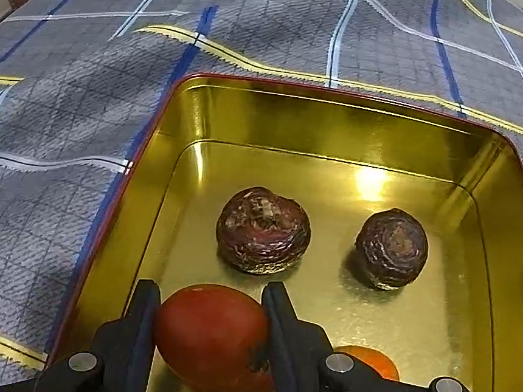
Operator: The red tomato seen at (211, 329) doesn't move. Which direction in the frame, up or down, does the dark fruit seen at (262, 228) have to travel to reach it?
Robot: down
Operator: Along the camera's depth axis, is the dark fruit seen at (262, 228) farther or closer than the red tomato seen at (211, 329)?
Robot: farther
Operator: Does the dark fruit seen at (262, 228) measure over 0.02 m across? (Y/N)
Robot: Y
